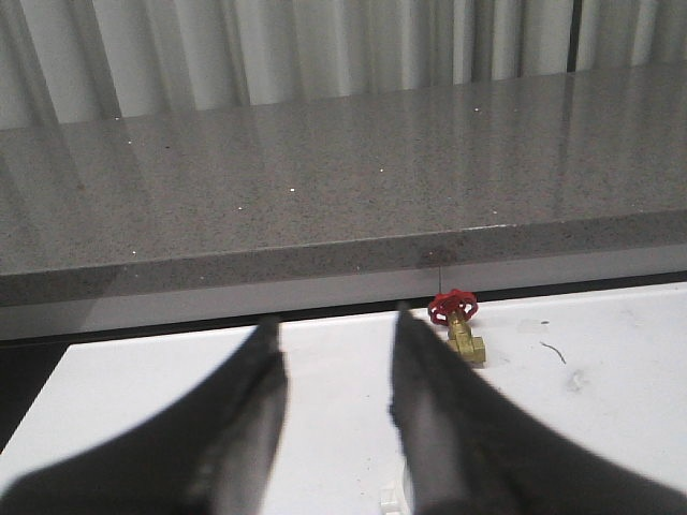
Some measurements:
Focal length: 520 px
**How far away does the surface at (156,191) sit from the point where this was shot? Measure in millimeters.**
724

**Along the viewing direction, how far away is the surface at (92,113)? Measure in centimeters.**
111.7

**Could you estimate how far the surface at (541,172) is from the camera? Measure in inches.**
25.9

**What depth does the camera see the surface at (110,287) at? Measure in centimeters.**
56.9

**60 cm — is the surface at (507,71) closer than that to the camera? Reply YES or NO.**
NO.

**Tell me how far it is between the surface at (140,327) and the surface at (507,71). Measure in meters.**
0.884

